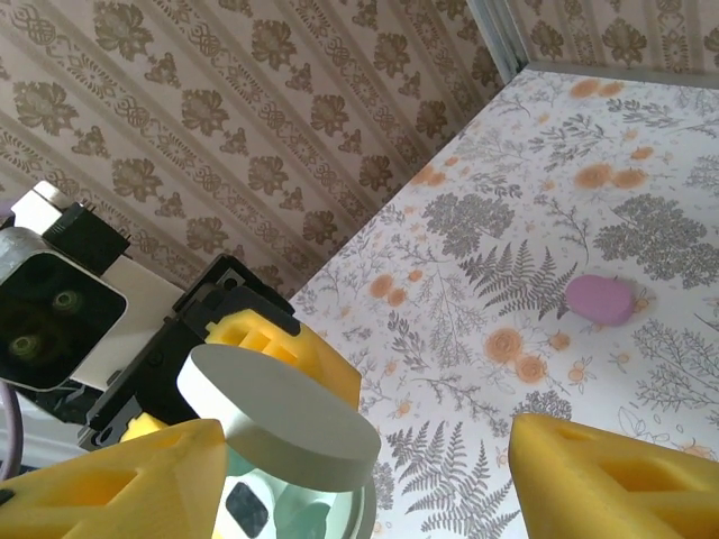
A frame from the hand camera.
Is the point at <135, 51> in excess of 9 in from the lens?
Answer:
yes
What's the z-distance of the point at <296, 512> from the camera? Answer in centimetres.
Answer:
10.6
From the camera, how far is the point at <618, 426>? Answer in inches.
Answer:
14.2
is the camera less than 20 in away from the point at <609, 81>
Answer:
no
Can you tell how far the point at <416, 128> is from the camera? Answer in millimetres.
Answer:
794
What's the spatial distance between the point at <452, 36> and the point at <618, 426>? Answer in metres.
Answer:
0.657
